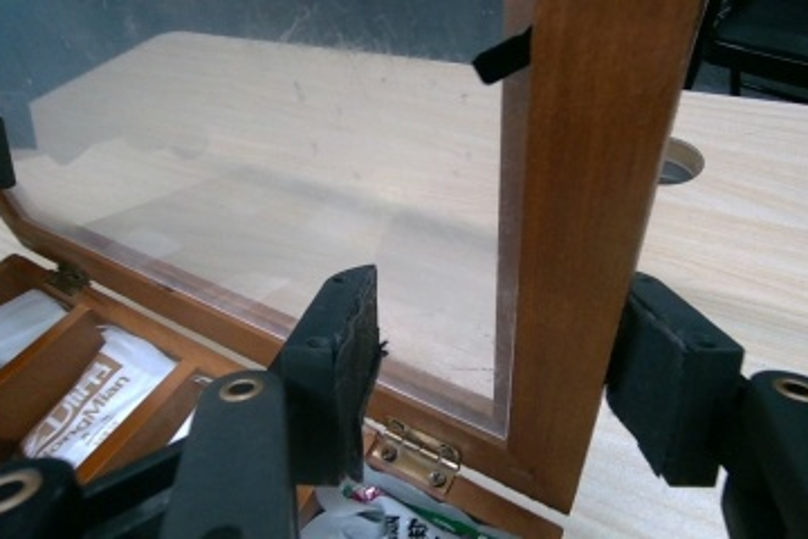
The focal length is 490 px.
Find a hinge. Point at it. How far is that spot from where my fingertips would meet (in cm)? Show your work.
Where the fingertips would meet: at (482, 297), depth ~ 11.2 cm
Hinge: at (409, 452), depth ~ 13.3 cm
Forward = object depth - fingertip depth = 13.3 - 11.2 = 2.1 cm
Right of the fingertips ~ -1.8 cm
Down from the fingertips ~ 4.4 cm
Total distance = sqrt(forward**2 + right**2 + down**2) = sqrt(2.1**2 + (-1.8)**2 + 4.4**2) = 5.2 cm
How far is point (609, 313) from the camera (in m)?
0.074
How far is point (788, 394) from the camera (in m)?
0.064
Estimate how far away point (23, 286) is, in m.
0.216
